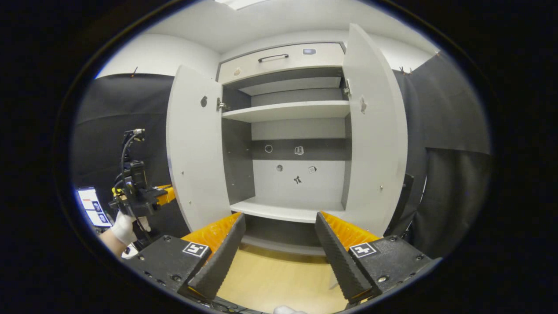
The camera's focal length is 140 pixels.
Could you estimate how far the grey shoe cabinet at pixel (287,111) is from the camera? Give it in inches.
approx. 19.9 in
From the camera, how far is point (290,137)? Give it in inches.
approx. 29.2 in
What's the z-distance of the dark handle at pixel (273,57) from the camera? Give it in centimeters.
approx. 41.8 cm
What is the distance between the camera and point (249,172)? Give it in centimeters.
approx. 77.4 cm
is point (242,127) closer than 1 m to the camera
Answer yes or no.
yes
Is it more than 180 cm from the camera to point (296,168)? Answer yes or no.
no
